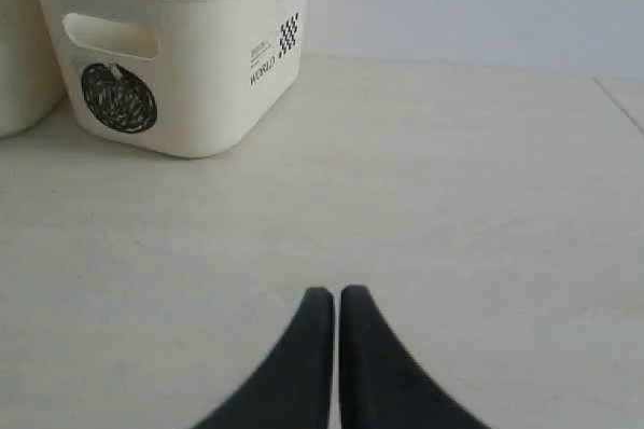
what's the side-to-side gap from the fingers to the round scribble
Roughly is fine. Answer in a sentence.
The left-right offset of the round scribble with respect to the end effector is 17 centimetres to the left.
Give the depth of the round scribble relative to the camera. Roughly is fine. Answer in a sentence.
Seen from the camera, the round scribble lies at a depth of 43 centimetres.
